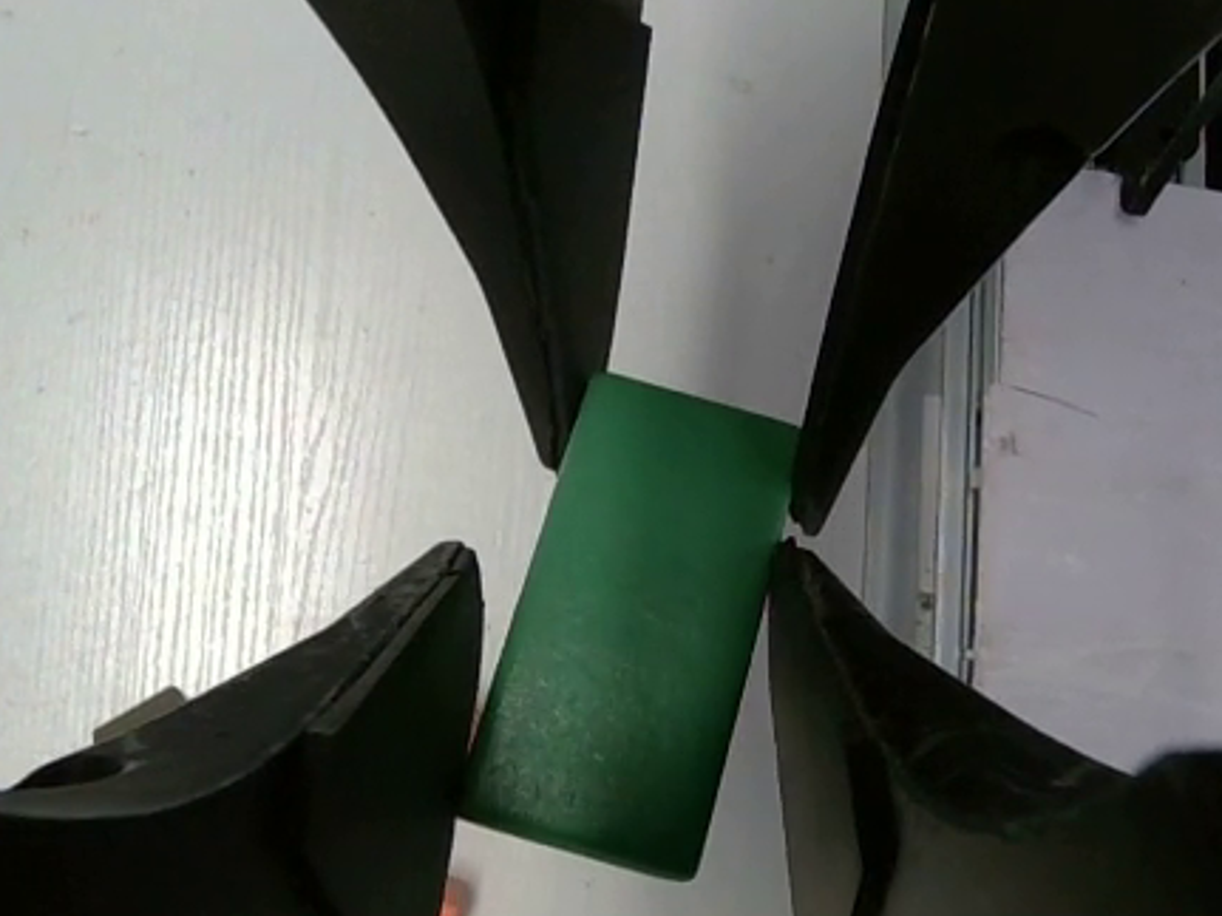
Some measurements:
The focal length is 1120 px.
Need the green slab's length. In mm, please.
58 mm
